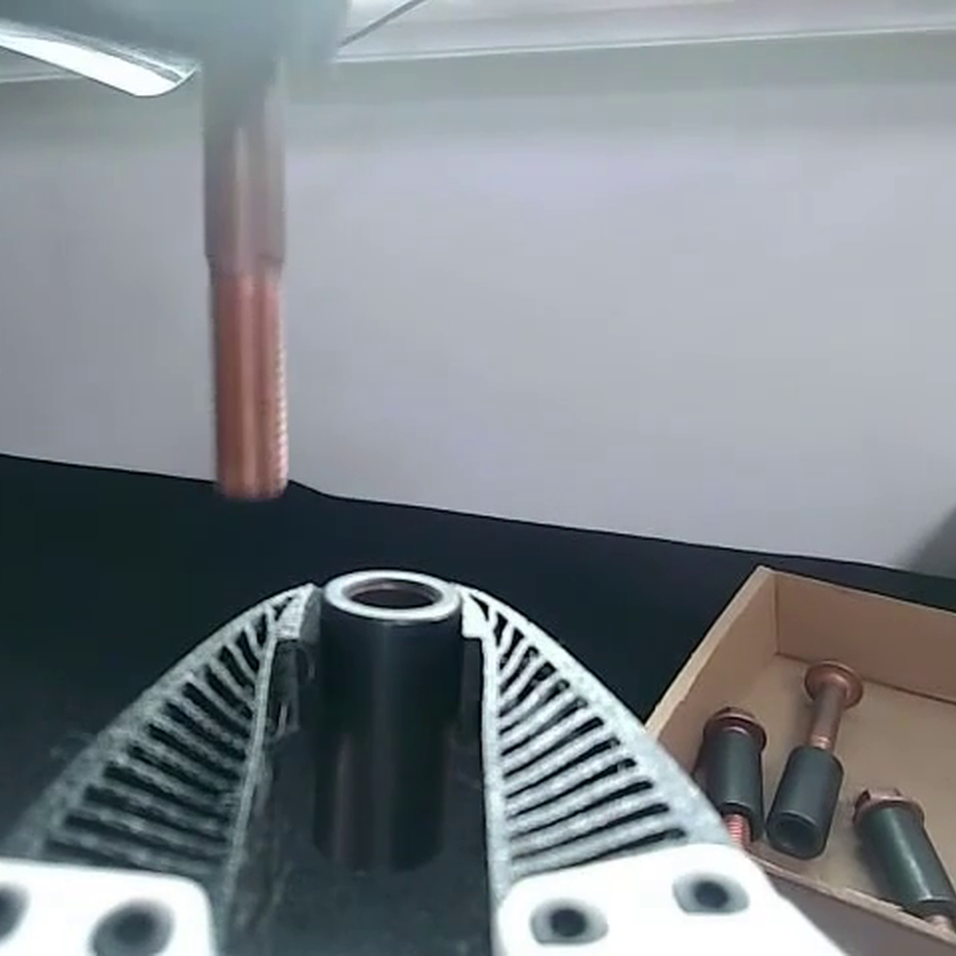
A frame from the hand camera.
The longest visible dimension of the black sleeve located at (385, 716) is 4.0 cm.
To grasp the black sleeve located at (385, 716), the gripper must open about 1.8 cm.
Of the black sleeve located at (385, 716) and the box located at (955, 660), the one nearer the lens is the black sleeve.
